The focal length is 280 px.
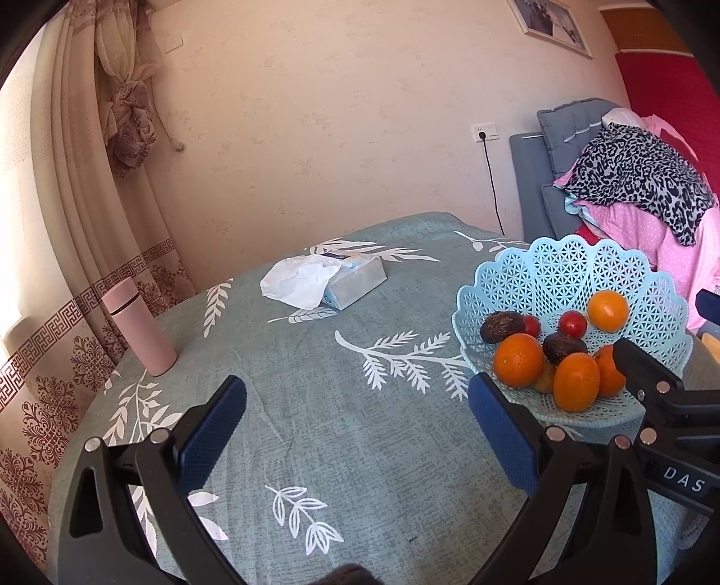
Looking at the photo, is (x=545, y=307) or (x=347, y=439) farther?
(x=545, y=307)

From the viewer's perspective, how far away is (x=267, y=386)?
0.281 meters

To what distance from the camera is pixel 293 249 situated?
1119 mm

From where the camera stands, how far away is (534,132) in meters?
1.161

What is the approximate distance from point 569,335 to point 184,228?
4.028 feet

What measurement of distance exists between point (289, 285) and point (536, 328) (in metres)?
0.312

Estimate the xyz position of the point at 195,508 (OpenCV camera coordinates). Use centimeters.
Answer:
(-13.8, 18.1, 15.5)

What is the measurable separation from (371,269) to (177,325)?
0.412 m

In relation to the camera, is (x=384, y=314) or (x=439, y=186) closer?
(x=384, y=314)

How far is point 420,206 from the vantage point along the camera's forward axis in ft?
3.891

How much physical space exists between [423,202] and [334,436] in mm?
1164

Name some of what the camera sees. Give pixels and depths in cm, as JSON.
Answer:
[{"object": "pink flask", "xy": [140, 333], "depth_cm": 33.5}, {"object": "tissue box", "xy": [356, 281], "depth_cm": 37.6}]

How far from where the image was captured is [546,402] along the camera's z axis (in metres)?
0.158

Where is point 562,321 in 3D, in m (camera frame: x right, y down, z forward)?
(0.179, 0.021, 0.191)

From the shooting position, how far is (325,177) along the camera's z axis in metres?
1.042

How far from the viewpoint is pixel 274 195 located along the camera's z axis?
1.020 metres

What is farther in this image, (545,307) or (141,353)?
(141,353)

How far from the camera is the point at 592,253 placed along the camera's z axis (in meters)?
0.209
